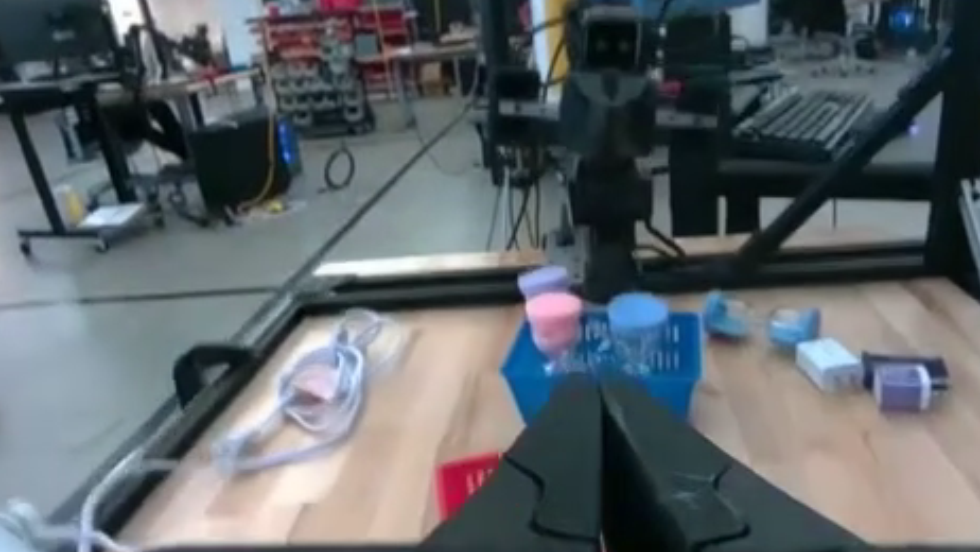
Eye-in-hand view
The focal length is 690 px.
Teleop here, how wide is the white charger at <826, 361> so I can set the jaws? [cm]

approx. 4.5 centimeters

